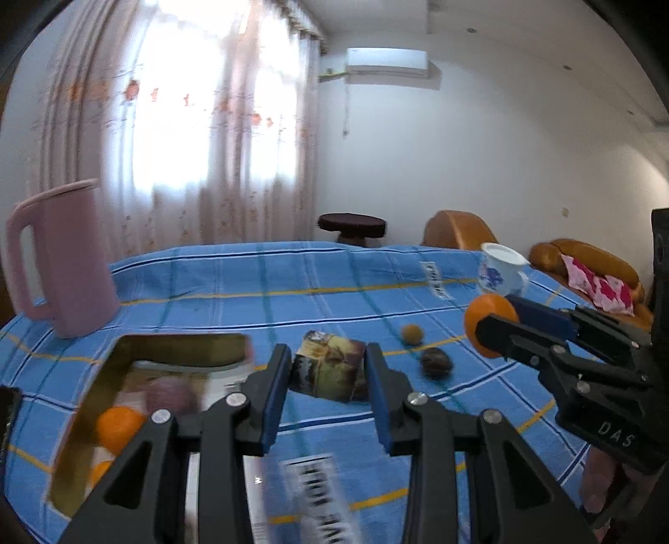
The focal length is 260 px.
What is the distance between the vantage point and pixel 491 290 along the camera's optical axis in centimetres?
41.5

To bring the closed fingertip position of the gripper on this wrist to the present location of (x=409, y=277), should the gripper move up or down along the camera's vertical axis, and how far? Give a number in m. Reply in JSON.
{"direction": "up", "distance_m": 0.050}

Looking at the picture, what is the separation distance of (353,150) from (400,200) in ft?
2.283

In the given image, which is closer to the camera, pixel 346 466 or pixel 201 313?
pixel 346 466

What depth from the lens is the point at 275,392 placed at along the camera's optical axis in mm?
85

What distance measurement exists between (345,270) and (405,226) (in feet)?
7.270

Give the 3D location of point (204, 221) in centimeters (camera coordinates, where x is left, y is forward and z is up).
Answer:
(68.1, 127.7, 36.0)

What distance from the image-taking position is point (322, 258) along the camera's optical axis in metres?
0.433

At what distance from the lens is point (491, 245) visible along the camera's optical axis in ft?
1.434

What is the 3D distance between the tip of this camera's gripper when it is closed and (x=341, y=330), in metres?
0.193

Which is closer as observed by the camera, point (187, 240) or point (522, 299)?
point (522, 299)

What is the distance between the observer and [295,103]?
1.760 m

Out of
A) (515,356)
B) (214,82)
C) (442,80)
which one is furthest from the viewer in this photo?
(442,80)

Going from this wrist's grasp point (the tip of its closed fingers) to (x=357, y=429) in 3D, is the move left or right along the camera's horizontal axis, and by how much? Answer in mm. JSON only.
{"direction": "right", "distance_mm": 25}

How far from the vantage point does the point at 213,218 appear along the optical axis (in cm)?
128.8

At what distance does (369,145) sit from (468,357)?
247.5 cm

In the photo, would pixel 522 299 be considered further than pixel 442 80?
No

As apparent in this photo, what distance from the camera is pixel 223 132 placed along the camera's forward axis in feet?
3.630

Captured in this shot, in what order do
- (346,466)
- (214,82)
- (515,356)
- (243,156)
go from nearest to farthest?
(515,356)
(346,466)
(214,82)
(243,156)

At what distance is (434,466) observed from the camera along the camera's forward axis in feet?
0.158

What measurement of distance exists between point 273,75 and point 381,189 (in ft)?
4.900

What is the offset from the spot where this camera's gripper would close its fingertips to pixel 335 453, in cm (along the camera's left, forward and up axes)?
(-0.6, 3.3, -9.2)

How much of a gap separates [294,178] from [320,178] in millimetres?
507

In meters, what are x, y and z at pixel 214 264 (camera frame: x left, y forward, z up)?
(0.186, 0.393, 0.036)

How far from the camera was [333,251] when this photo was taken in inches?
17.41

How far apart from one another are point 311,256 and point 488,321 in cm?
34.5

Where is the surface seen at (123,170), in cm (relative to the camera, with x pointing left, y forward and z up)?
(79.2, 68.0, 45.2)
